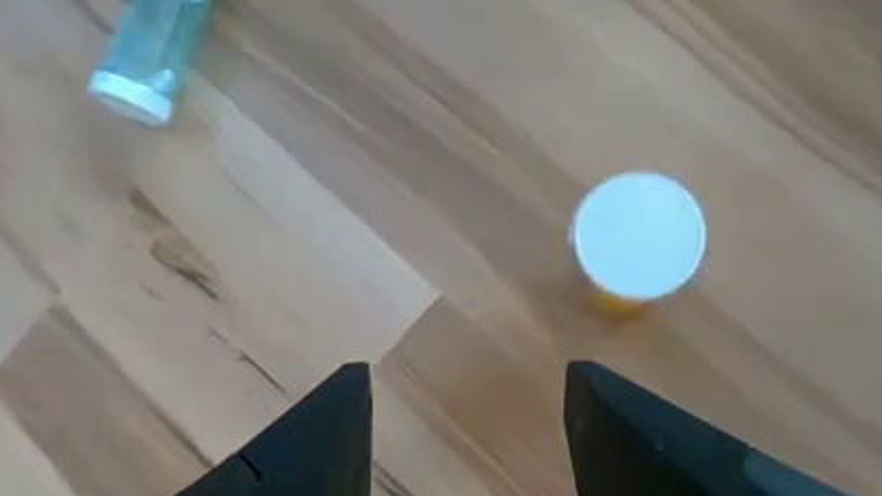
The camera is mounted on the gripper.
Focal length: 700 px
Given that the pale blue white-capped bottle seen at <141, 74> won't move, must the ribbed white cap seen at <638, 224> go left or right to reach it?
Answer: left
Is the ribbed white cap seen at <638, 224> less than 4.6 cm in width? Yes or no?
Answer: yes
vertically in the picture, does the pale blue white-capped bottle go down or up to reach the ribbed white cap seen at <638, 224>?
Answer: down
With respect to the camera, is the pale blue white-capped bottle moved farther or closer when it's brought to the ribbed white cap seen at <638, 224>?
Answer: closer
